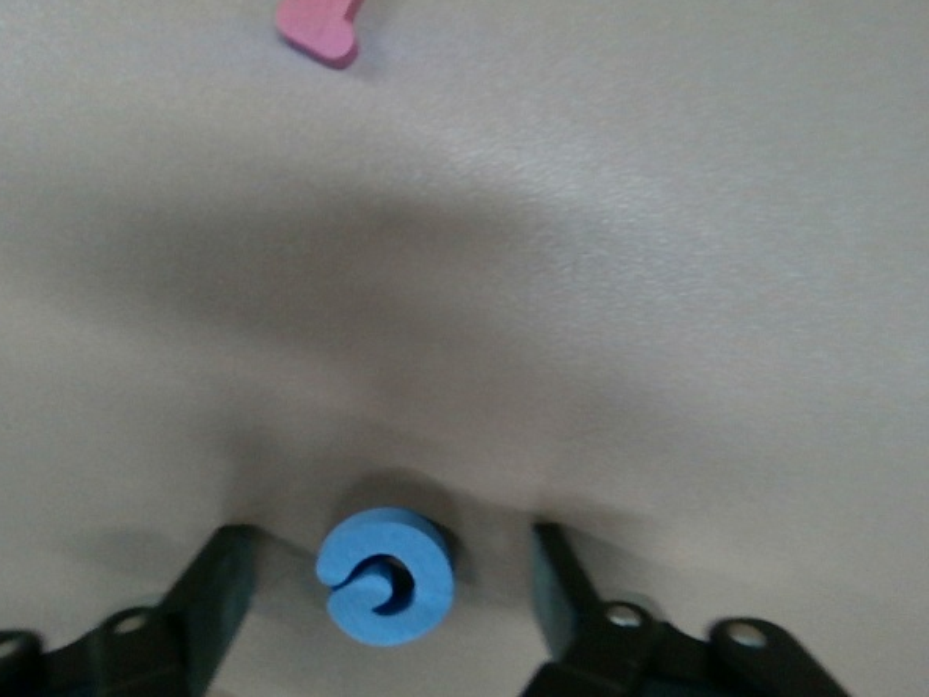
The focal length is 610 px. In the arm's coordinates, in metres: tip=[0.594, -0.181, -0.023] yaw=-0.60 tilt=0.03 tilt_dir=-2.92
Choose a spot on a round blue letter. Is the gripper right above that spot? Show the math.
Round blue letter: pixel (385, 573)
Going straight down, the gripper lands at: (390, 543)
Gap right in the picture ≈ 0.000 m
Gap up in the picture ≈ 0.006 m, after correcting for the viewing angle (in raw pixels, the point is below the landing spot)
Picture right, in the arm's axes = (cos(yaw), sin(yaw)) = (cos(-0.60), sin(-0.60)) = (0.825, -0.565)
Picture up, in the arm's axes = (-sin(yaw), cos(yaw)) = (0.565, 0.825)
Move = gap right × picture right + gap up × picture up = 0.000 × (0.825, -0.565) + 0.006 × (0.565, 0.825) = (0.003, 0.005) m
New position = tip + move = (0.594, -0.181) + (0.003, 0.005) = (0.597, -0.176) m
Distance to move = √(0.003² + 0.005²) = 0.006 m
Lined up (within 0.02 m)? 0.006 < 0.02, so yes
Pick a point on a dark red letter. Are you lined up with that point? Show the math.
Dark red letter: pixel (338, 3)
Going straight down, the gripper lands at: (390, 543)
Gap right in the picture ≈ -0.007 m
Gap up in the picture ≈ 0.129 m
Picture right, in the arm's axes = (cos(yaw), sin(yaw)) = (cos(-0.60), sin(-0.60)) = (0.825, -0.565)
Picture up, in the arm's axes = (-sin(yaw), cos(yaw)) = (0.565, 0.825)
Move = gap right × picture right + gap up × picture up = -0.007 × (0.825, -0.565) + 0.129 × (0.565, 0.825) = (0.067, 0.110) m
New position = tip + move = (0.594, -0.181) + (0.067, 0.110) = (0.661, -0.071) m
Distance to move = √(0.067² + 0.110²) = 0.129 m
Lined up (within 0.02 m)? 0.129 ≥ 0.02, so no
